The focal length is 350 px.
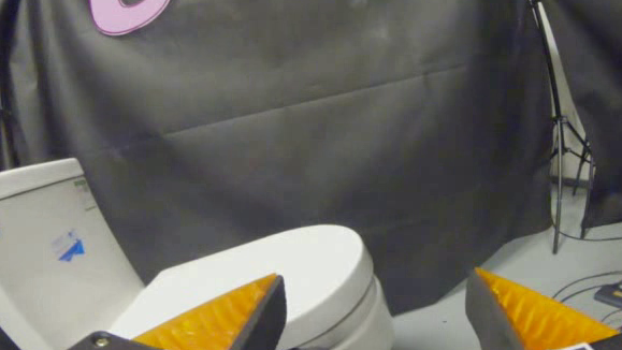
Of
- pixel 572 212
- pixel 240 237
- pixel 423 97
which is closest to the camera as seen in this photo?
pixel 423 97

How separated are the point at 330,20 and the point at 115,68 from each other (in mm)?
586

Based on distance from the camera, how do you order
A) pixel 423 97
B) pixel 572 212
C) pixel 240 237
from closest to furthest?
pixel 423 97
pixel 240 237
pixel 572 212

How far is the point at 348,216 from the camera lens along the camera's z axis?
2.833 ft

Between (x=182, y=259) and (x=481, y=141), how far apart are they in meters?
0.883

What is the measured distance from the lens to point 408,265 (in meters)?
0.905

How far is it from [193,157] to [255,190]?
180 mm

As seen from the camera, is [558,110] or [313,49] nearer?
[313,49]

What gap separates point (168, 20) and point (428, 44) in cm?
67.2

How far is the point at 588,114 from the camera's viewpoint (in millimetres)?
834

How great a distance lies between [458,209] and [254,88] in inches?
24.94

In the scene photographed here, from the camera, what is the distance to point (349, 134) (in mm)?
823

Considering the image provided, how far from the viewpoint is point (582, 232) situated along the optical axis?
0.922 metres

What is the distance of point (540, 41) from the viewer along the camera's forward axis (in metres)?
0.815

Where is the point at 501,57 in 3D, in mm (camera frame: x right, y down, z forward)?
(496, -358, 786)

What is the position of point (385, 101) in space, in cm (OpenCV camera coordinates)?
(17.3, -20.0, 80.5)

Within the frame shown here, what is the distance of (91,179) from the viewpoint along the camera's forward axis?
85.8 centimetres

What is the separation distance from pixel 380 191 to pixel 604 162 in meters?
0.773

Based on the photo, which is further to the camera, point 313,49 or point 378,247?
point 378,247

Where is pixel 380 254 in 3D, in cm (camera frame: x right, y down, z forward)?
(17.6, 24.3, 89.1)

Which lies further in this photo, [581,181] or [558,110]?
[581,181]

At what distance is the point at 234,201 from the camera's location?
863 millimetres

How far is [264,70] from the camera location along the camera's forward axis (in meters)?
0.808
